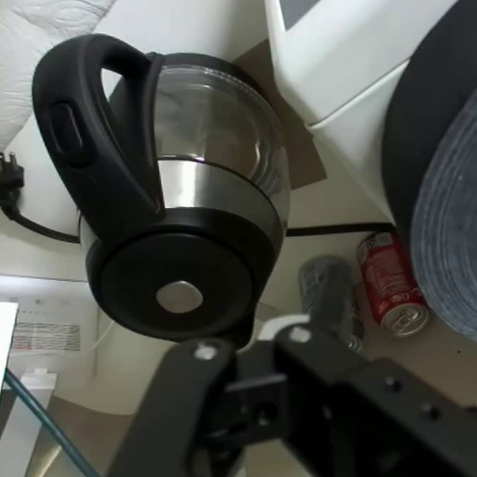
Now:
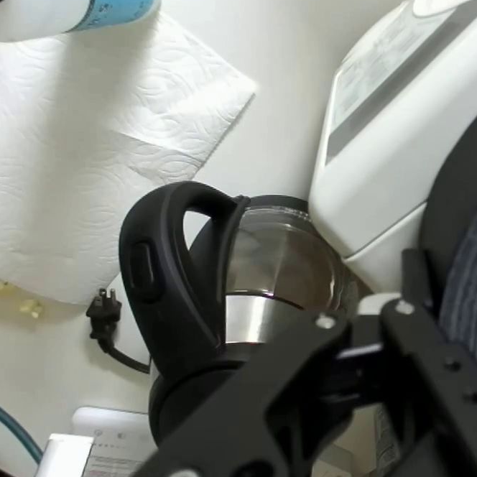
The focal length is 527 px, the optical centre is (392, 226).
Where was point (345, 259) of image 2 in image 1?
[310, 126]
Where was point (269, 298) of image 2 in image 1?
[201, 163]
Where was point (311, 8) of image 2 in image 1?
out of view
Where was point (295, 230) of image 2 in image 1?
[215, 92]
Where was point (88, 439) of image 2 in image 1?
[14, 306]
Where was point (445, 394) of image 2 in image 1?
on the gripper
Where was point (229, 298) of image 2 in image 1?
[161, 163]
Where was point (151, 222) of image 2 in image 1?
[68, 80]
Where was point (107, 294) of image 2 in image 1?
[5, 158]
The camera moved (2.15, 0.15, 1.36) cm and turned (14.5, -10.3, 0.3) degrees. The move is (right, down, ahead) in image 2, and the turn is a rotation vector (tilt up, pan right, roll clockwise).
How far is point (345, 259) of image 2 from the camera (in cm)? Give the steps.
In image 1: (310, 126)
Lens distortion: small
With the camera's turn undone = (310, 126) rotated by (-14.5, 10.3, -0.3) degrees = (406, 261)
Shift in x = 406 - 345 = 61 px
Pixels from centre = 406 - 392 = 14 px
Depth = (focal length * move right - pixels from centre * move ahead) / shift = (527 * 2.15 - 14 * 1.36) / 61 = (1133.05 - 19.04) / 61 = 1114.01 / 61 = 18.3 cm
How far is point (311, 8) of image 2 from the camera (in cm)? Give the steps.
In image 1: out of view, so can't triangulate
Estimated depth: about 43.0 cm
